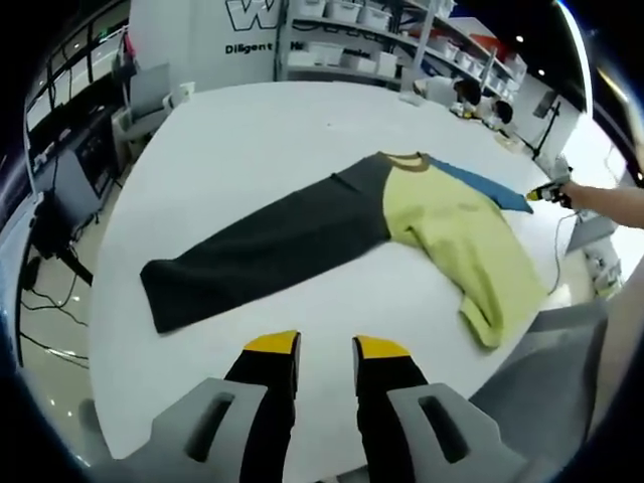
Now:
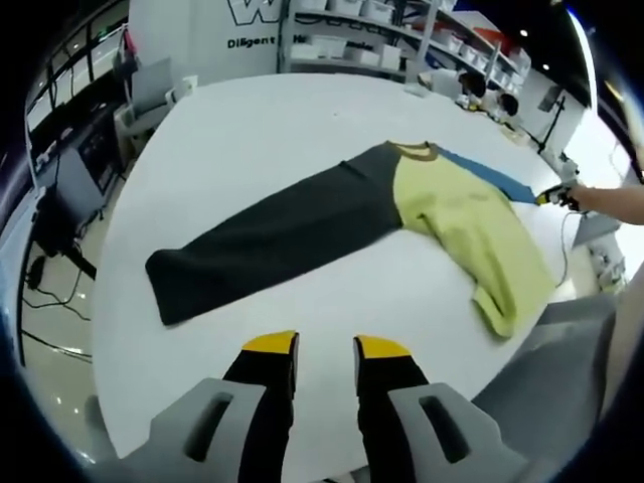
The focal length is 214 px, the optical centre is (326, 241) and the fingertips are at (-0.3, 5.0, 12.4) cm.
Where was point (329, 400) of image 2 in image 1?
[328, 402]
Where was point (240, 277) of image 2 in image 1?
[235, 286]
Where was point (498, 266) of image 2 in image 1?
[486, 277]
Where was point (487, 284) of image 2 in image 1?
[474, 295]
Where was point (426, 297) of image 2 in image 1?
[413, 308]
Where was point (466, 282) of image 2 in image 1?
[454, 294]
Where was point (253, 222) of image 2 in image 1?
[248, 233]
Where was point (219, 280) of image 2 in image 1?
[212, 291]
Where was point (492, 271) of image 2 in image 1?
[479, 283]
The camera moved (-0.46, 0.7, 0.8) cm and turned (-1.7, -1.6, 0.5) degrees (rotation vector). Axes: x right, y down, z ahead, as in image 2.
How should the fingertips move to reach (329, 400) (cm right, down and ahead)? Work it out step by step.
In image 1: (328, 402)
Lens distortion: too large to triangulate
Estimated depth ~ 14.8 cm
Right of the camera ~ 0.3 cm
Down from the camera ~ 13.9 cm
Offset = (right, down, depth) - fingertips = (0.3, 13.9, 14.8) - (-0.3, 5.0, 12.4) = (0.6, 8.9, 2.4) cm
If I closed now, would that point be between the fingertips? no
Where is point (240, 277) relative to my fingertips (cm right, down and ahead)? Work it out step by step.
In image 1: (235, 286)
Lens distortion: small
With the camera's turn undone = (235, 286) rotated by (1.7, 1.6, -0.5) degrees = (243, 280)
Parallax in x = 243 - 240 = 3 px, too small to triangulate
Estimated depth ~ 20.3 cm
Right of the camera ~ -8.6 cm
Down from the camera ~ 3.7 cm
Offset = (right, down, depth) - fingertips = (-8.6, 3.7, 20.3) - (-0.3, 5.0, 12.4) = (-8.3, -1.3, 7.9) cm
If I closed now, would that point be between the fingertips? no
